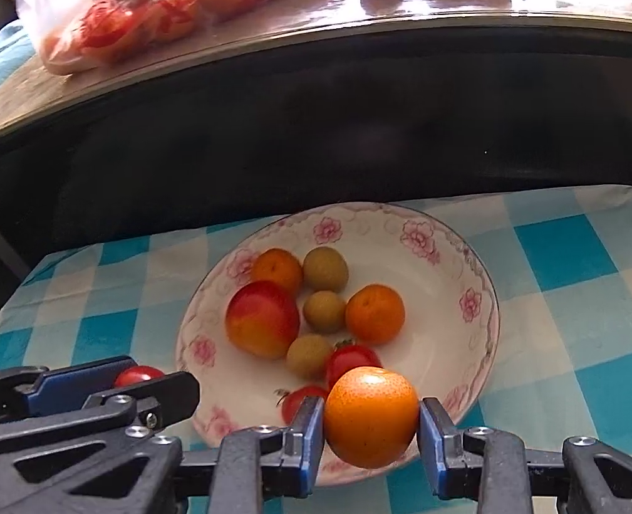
**Question:** Could you estimate how far the glossy coffee worktop near column 582, row 9 is from the camera in mm? Tell me briefly.
**Answer:** I'd say 204 millimetres.

**Question:** For the surface at column 12, row 477 and the surface at column 470, row 305, which is farther from the camera? Tell me briefly.
**Answer:** The surface at column 470, row 305, it's more distant.

**Question:** Check whether the distance from the camera to the surface at column 492, row 36 is below 530 millimetres. Answer yes or no.
**Answer:** yes

**Question:** Distance of the surface at column 570, row 210 from camera < 500 millimetres? Answer yes or no.
**Answer:** yes

**Question:** distance camera the surface at column 318, row 98
I need it in mm. Tell me briefly.
**Answer:** It's roughly 276 millimetres from the lens.

**Question:** The surface at column 545, row 241 closer than 500 millimetres to the lens? Answer yes or no.
**Answer:** yes

